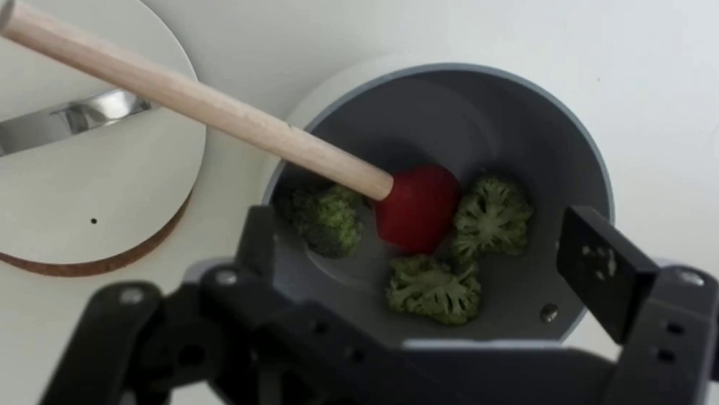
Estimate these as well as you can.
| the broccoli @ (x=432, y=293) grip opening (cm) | 4.3 |
